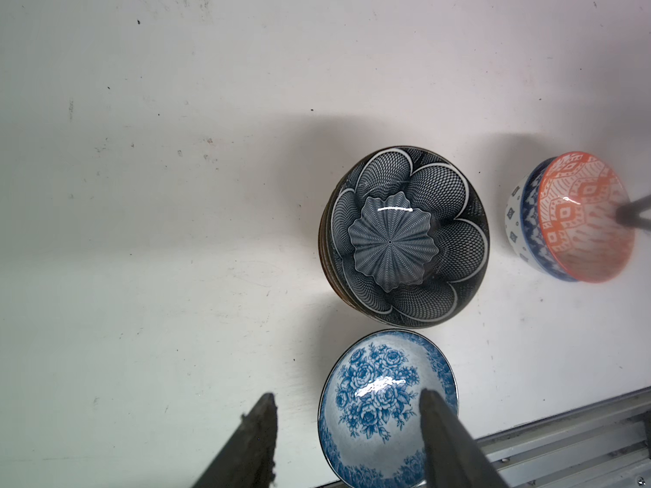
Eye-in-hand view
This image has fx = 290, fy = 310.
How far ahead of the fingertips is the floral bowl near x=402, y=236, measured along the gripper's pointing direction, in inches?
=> Roughly 5.9 in.
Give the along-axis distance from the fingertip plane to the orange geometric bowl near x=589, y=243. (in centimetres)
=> About 21.2 cm.
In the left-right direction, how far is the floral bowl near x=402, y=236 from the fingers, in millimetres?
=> About 41 mm right.
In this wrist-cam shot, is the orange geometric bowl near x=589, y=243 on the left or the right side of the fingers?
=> For the orange geometric bowl near x=589, y=243, it's right.
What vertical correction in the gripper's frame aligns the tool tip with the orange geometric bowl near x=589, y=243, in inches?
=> Move 2.1 in down.
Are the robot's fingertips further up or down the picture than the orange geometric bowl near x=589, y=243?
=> The robot's fingertips are further down in the picture.
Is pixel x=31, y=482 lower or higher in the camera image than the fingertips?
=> Pixel x=31, y=482 is lower in the camera image.
